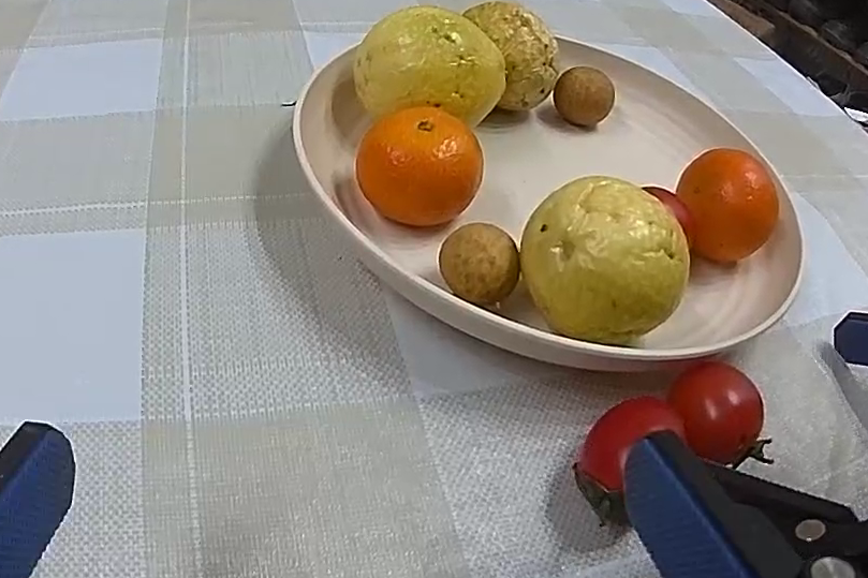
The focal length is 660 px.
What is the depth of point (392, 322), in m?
0.218
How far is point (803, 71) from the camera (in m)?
1.476
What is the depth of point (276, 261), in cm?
23.4
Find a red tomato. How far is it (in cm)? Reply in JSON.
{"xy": [718, 405], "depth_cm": 16.6}
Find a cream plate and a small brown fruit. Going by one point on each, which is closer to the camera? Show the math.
Cream plate: pixel (652, 129), depth ≈ 31.8 cm
Small brown fruit: pixel (480, 255), depth ≈ 20.4 cm
Compare the depths: 20.4 < 31.8
Closer to the camera: small brown fruit
